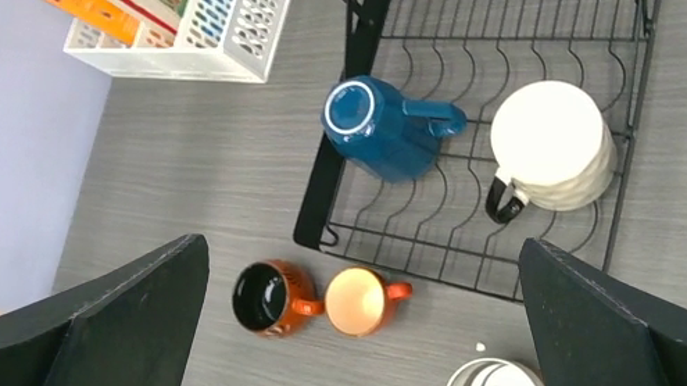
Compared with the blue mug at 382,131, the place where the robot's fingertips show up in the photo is lower.
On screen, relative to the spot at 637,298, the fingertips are higher.
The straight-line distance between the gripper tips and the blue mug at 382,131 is 31.4 cm.
